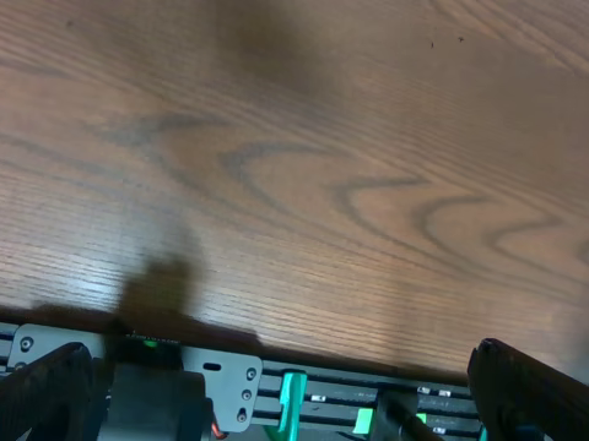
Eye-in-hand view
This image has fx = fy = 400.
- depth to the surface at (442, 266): 44.0 cm
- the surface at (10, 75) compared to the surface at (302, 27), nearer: the surface at (10, 75)
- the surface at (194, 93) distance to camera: 36.1 cm
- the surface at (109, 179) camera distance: 34.1 cm
